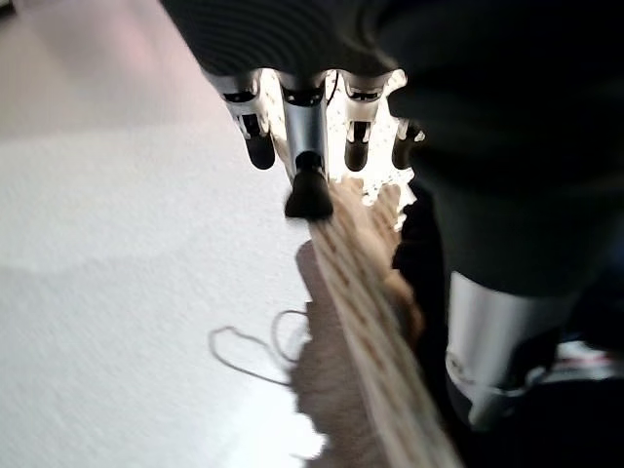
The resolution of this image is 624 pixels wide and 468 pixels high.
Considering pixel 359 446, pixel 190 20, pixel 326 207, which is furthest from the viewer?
pixel 359 446

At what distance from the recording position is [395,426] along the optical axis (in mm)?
144

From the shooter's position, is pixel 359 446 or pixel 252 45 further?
pixel 359 446

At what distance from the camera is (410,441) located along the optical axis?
0.14 meters

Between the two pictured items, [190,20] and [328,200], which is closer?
[190,20]

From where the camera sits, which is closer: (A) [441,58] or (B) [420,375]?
(A) [441,58]

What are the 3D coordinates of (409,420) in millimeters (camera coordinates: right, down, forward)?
(43, 79, 143)

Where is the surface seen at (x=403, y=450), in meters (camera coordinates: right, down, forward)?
(0.038, 0.091, 0.139)

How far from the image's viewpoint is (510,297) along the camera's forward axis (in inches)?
2.56

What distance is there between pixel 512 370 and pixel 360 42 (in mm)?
83

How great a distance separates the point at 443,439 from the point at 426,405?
1.5 cm

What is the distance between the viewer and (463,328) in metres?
0.08

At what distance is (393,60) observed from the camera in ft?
0.19

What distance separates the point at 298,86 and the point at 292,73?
3.7 cm

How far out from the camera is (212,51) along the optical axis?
0.253 ft

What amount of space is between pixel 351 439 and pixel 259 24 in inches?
8.10

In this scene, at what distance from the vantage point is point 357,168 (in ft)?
0.56

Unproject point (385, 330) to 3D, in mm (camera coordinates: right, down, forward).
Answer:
(35, 42, 162)

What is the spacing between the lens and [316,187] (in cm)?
12.8

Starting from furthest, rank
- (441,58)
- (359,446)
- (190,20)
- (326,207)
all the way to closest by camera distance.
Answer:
(359,446), (326,207), (190,20), (441,58)

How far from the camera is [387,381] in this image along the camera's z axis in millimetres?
151

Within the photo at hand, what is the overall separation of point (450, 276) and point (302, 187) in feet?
0.24
